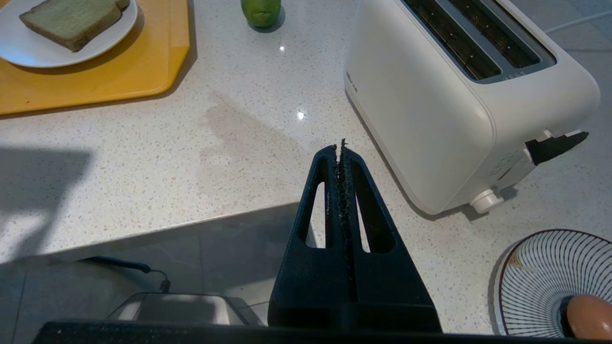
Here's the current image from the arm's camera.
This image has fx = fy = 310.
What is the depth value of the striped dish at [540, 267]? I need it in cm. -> The range from the camera to the striped dish at [540, 267] is 32.5cm.
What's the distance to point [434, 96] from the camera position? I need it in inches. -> From where the picture was taken, point [434, 96] is about 10.2in away.
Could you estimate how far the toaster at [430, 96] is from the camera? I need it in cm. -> Along the camera's viewing axis, the toaster at [430, 96] is 26.3cm out.
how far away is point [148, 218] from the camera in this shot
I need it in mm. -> The depth of point [148, 218] is 342mm.
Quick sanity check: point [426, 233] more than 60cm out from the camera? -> no
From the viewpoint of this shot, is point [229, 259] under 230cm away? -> yes
